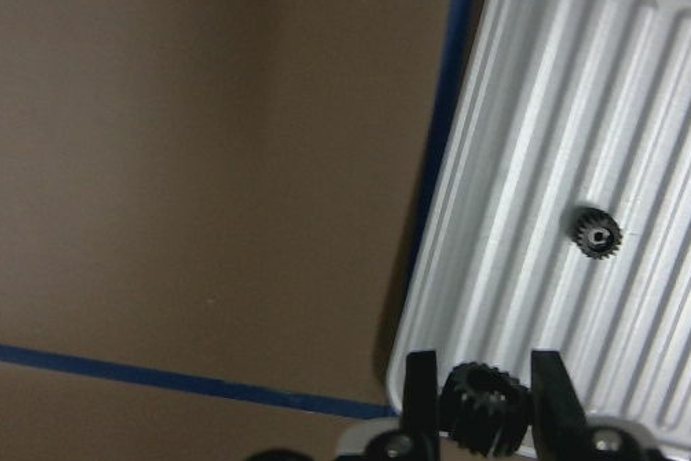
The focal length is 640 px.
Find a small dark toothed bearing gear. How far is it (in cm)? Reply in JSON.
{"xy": [483, 402], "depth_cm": 14.8}
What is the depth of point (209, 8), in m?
0.289
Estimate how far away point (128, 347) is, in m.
0.330
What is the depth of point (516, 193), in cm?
30.8
